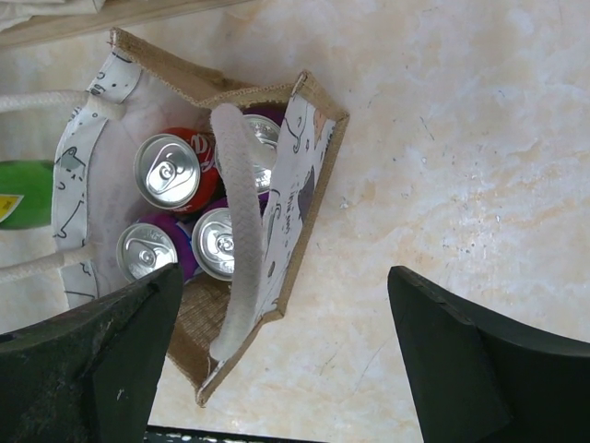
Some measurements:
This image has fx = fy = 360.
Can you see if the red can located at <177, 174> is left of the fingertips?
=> yes
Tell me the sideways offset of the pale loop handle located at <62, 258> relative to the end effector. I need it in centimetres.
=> left: 16.0 cm
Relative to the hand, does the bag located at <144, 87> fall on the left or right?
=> left
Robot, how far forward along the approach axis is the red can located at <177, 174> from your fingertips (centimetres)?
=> about 11.4 cm
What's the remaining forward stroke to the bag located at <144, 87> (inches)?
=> about 6.0 in
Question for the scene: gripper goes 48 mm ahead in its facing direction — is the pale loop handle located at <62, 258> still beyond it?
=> yes
